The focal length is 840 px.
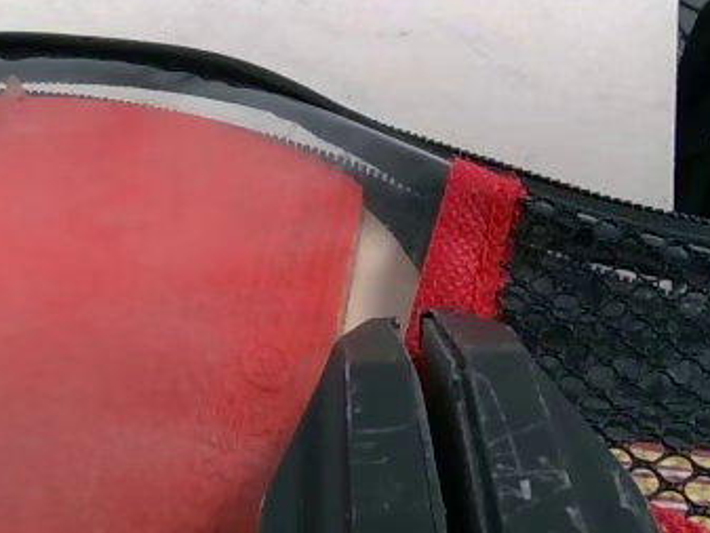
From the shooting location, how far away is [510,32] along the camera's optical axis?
21.9cm

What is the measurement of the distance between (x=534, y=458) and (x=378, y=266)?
0.055m

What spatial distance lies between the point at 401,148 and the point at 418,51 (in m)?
0.095

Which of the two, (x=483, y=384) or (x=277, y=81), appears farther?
(x=277, y=81)

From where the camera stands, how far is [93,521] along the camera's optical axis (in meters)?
0.090

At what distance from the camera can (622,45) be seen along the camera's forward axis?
0.701 ft

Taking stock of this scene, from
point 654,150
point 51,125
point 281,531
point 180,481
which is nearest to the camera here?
point 281,531

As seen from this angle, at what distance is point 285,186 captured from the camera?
0.125 metres

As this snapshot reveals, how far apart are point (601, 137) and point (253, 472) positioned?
0.129 meters

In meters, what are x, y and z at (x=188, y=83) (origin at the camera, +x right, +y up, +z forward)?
(-0.028, 0.031, 0.137)

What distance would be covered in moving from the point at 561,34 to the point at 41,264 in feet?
0.511

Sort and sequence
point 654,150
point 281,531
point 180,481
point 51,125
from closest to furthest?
point 281,531, point 180,481, point 51,125, point 654,150

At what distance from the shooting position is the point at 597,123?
194 millimetres

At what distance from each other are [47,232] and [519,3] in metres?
0.157

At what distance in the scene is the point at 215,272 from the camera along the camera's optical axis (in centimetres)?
11.4

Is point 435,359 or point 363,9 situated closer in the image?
point 435,359

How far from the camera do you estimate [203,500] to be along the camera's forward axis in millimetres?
91

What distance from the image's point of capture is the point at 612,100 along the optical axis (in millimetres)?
200

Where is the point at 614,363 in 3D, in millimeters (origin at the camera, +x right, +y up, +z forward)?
(34, -13, 110)

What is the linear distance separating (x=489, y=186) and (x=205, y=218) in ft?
0.135

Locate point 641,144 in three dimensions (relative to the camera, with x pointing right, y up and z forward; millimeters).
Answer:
(65, 28, 189)

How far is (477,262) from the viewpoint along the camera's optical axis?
0.372ft

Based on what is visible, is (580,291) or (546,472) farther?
(580,291)
